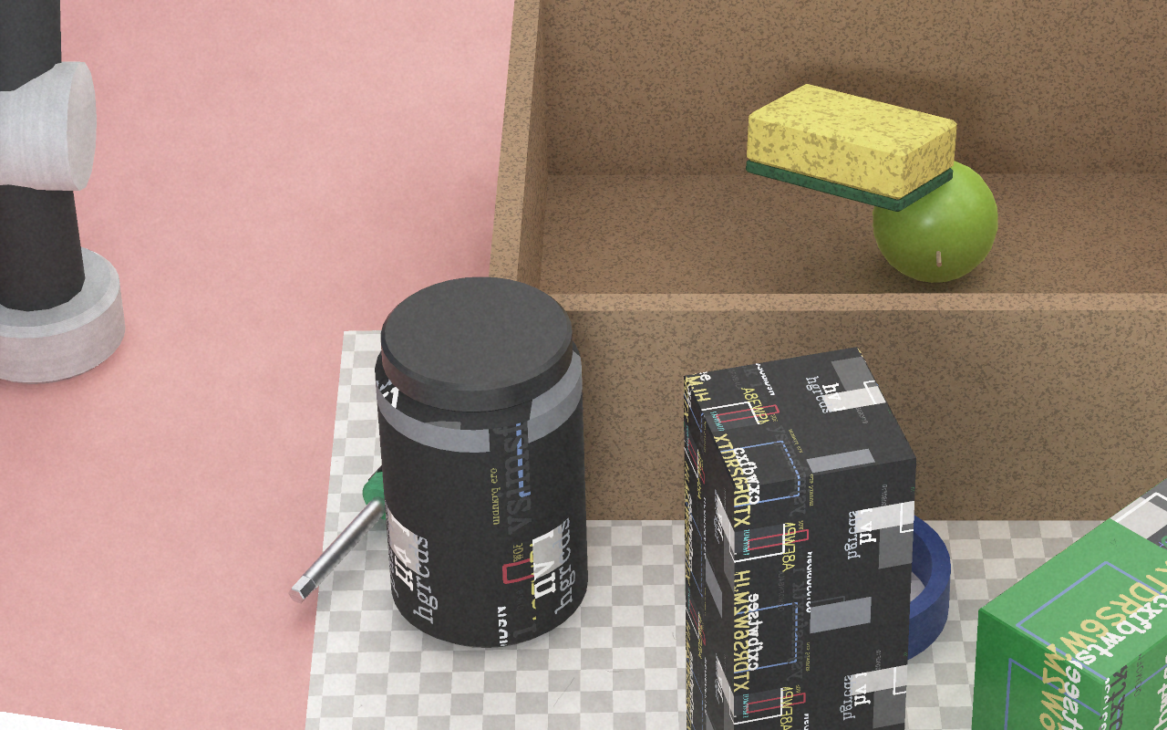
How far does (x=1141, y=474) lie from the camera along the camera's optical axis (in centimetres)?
154.6

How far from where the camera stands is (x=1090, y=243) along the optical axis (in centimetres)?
173.9

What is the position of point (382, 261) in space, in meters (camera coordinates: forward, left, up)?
(1.747, 0.104, 0.054)

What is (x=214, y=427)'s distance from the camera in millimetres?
1637

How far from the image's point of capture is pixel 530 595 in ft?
4.864

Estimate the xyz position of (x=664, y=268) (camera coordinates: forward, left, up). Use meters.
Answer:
(1.730, -0.041, 0.049)

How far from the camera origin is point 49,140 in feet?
5.221

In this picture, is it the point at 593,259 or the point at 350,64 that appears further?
the point at 350,64

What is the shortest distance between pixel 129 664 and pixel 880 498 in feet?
1.252

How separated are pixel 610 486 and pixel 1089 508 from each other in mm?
222

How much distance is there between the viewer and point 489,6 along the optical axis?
1.952m

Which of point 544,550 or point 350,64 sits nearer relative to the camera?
point 544,550

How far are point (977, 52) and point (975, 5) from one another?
2.9 centimetres

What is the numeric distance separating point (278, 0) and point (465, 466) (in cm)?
60.1

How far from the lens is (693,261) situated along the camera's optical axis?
1735 mm

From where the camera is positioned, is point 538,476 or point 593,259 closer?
point 538,476

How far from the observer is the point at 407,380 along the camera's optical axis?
1.425 m
